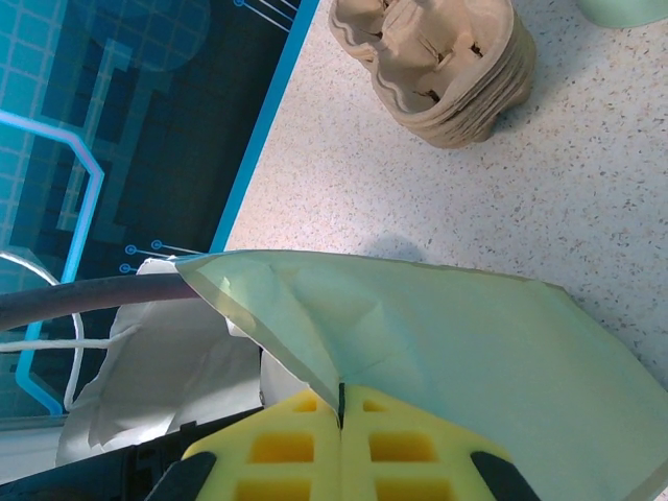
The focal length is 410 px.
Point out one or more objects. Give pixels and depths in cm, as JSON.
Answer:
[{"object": "green paper bag", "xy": [449, 344], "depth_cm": 11.9}]

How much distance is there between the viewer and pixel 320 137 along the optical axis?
1.826 ft

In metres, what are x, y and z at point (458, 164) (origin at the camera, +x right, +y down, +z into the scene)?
(0.114, -0.084, 0.379)

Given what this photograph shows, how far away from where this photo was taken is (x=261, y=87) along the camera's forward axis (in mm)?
714

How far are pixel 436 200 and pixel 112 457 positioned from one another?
32.6 cm

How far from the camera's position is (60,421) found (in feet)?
2.280

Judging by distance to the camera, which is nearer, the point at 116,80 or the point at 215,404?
the point at 215,404

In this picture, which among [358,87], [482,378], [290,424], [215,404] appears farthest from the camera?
[358,87]

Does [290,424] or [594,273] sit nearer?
[290,424]

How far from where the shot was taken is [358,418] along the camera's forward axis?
0.073 m

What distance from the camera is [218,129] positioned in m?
0.706

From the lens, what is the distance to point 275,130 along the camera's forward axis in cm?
65.8

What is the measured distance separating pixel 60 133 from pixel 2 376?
42.7cm

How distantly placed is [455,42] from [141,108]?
496mm

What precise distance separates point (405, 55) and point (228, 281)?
1.020 feet

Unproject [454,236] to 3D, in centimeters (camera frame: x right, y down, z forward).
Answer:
(10.7, -1.7, 36.8)

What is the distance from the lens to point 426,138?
32.8 centimetres

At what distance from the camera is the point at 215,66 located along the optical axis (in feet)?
2.168
